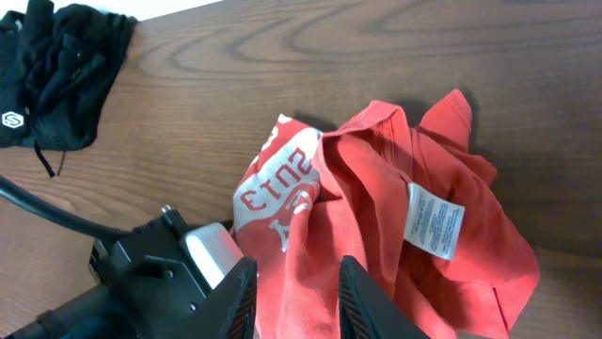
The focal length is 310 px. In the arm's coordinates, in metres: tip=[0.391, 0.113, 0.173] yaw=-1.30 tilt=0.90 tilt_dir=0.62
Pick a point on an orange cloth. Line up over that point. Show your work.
Orange cloth: at (321, 211)
Going straight down, the gripper lands at: (385, 291)
Gap right in the image ≈ -0.024 m
Gap up in the image ≈ 0.048 m
Image right, in the arm's axes = (cos(yaw), sin(yaw)) = (cos(-1.30), sin(-1.30)) = (0.267, -0.964)
Image up, in the arm's axes = (-sin(yaw), cos(yaw)) = (0.964, 0.267)
Move = gap right * image right + gap up * image up = -0.024 * (0.267, -0.964) + 0.048 * (0.964, 0.267) = (0.040, 0.036) m
Goal = tip + move = (0.391, 0.113) + (0.040, 0.036) = (0.431, 0.149) m
Distance to move = sqrt(0.040^2 + 0.036^2) = 0.054 m
Lined up before moving (within 0.02 m)? 0.054 >= 0.02, so no
